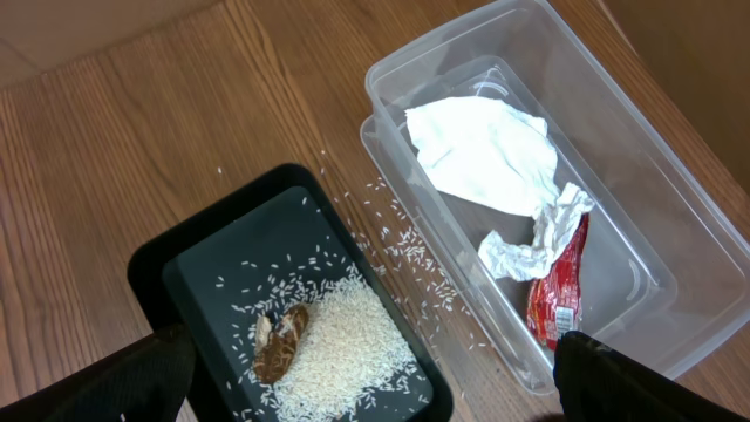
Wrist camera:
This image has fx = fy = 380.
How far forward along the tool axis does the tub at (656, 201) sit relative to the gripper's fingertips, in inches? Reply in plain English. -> Along the tool axis, the tub at (656, 201) sits beyond the tool tip by 10.0 inches.
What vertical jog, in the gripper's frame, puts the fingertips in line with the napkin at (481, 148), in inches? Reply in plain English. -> The TCP, moving up or down in the gripper's frame to center on the napkin at (481, 148), needs to go 1.6 inches down.
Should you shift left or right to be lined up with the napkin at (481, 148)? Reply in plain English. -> Relative to my fingers, the napkin at (481, 148) is on my right.
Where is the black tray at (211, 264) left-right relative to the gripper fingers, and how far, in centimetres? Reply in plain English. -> For the fingers to line up with the black tray at (211, 264), the hand should shift 16.3 centimetres to the left.
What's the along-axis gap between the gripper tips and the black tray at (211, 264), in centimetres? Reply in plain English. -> In the gripper's forward direction, the gap from the tips to the black tray at (211, 264) measures 24.2 centimetres.
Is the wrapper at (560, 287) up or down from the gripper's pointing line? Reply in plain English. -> In the gripper's frame, pointing straight at the wrapper at (560, 287) requires the gripper to move down.
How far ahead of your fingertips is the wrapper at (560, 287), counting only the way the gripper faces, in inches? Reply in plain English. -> For the fingertips to be even with the wrapper at (560, 287), the arm must advance 8.7 inches.
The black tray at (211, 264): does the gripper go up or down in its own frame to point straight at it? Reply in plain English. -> For pointing at the black tray at (211, 264), the required vertical shift in the gripper's own frame is down.
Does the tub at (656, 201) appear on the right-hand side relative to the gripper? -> Yes
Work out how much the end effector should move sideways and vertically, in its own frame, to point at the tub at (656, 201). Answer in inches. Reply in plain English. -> In the end effector's frame, pointing the fingers straight at the tub at (656, 201) calls for a shift of 10.4 inches to the right and 2.9 inches down.
